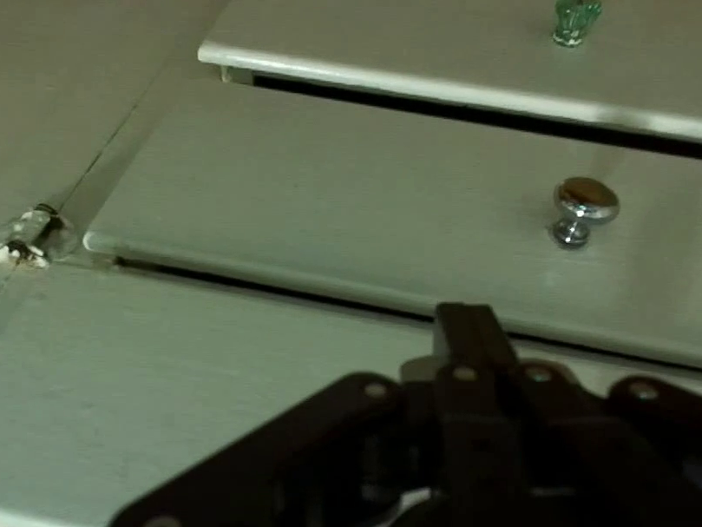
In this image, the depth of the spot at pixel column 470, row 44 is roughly 16.2 inches.
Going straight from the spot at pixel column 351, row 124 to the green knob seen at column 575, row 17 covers 6.6 inches.
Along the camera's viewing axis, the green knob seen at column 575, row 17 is 16.1 inches out.
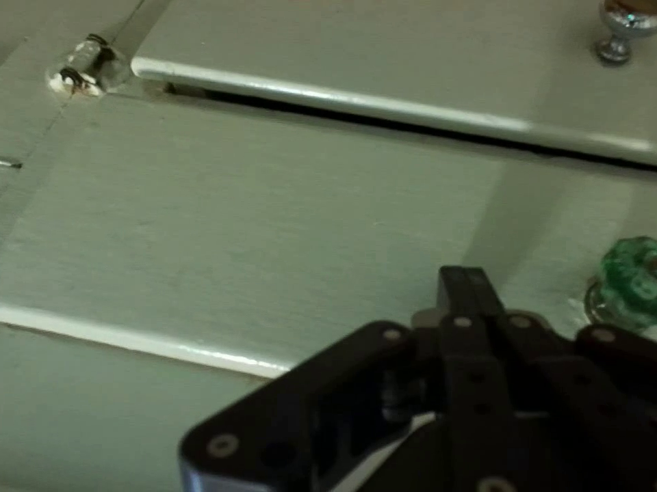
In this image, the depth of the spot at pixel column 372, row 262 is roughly 7.4 inches.
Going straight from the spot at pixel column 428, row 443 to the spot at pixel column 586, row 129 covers 6.8 inches.
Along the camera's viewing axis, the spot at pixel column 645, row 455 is 2.8 inches out.
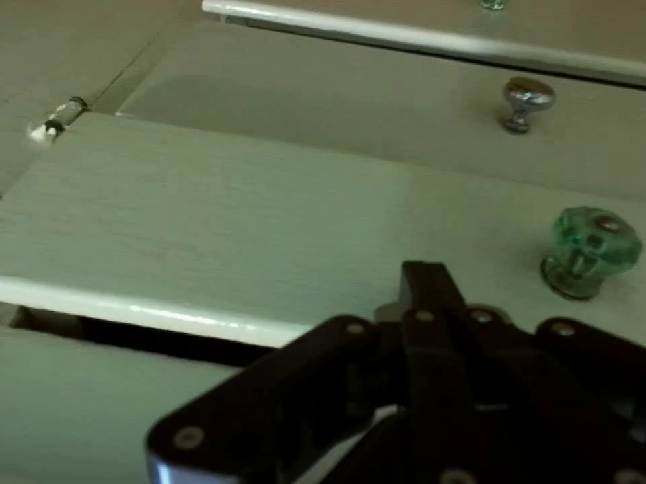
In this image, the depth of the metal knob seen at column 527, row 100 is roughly 11.2 inches.
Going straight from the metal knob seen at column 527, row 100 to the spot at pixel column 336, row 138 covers 4.5 inches.
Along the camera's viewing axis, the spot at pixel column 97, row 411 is 6.7 inches out.
